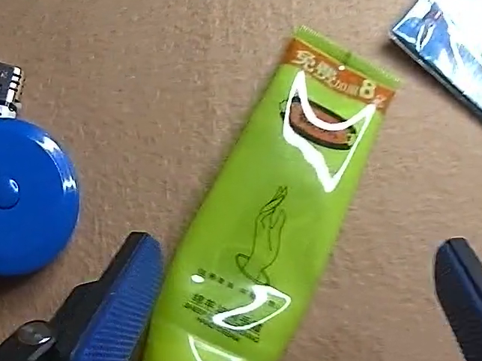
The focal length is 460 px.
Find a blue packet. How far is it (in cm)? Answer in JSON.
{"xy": [455, 33], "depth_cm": 19.2}
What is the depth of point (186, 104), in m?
0.161
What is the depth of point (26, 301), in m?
0.121
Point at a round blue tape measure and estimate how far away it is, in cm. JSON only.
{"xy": [5, 192], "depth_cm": 11.7}
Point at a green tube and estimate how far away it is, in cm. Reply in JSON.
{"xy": [255, 249], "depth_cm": 13.2}
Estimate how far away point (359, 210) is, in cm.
15.8
